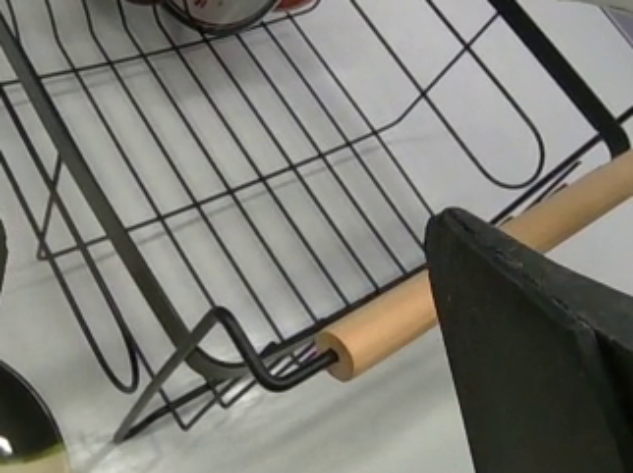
The approach depth from the fingertips to the rack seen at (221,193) is about 20.6 centimeters.
